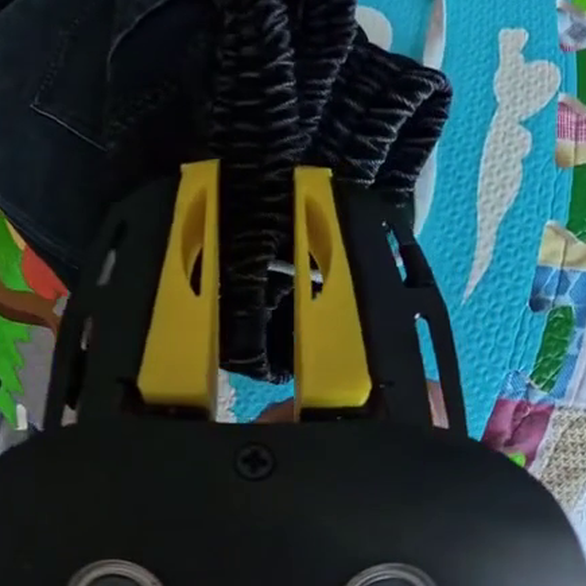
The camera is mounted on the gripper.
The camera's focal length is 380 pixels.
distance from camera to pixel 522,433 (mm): 241
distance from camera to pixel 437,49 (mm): 254
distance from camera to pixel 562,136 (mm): 224
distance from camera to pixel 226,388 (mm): 287
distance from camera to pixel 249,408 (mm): 286
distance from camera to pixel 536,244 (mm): 232
